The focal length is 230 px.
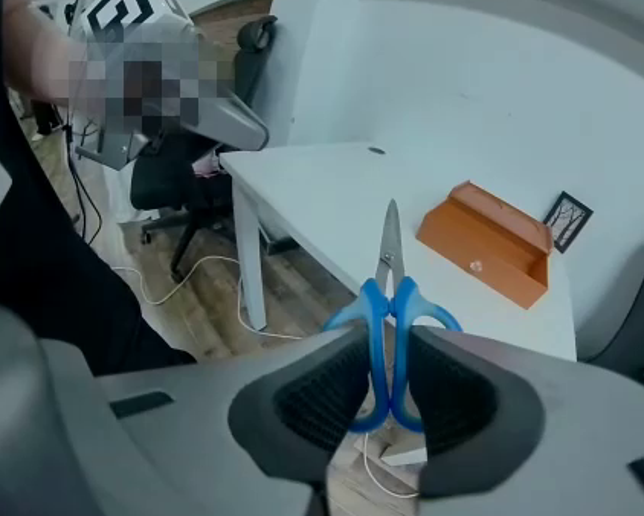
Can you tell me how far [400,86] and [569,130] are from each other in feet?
2.065

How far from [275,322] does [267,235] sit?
0.522 metres

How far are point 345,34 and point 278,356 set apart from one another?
1199 millimetres

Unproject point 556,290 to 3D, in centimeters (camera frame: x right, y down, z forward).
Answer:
(49.3, 10.1, 34.3)

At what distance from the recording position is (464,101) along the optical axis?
0.545 meters

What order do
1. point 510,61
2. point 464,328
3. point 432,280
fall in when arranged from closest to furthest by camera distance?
point 464,328
point 432,280
point 510,61

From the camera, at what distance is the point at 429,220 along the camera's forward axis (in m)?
0.374

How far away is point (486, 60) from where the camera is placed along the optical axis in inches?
16.81

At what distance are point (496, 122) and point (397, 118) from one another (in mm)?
388

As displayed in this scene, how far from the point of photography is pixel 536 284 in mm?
272

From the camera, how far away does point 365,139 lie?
0.918 meters

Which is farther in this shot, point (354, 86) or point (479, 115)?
point (354, 86)

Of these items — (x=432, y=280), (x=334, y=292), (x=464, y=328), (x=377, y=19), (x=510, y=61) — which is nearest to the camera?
(x=464, y=328)

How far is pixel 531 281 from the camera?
27.5 cm

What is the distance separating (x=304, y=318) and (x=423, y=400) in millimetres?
1059

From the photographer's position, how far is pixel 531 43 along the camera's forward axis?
29.9cm

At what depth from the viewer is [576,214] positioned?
401 mm

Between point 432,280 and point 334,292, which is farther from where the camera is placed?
point 334,292

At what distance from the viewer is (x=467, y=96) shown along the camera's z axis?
1.738 feet

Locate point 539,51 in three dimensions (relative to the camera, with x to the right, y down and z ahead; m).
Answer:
(0.597, -0.587, 0.295)

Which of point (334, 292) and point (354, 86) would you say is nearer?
point (354, 86)

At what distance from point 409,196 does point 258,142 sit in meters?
0.463

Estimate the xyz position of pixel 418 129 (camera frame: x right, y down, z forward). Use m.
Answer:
(0.346, -0.480, 0.713)
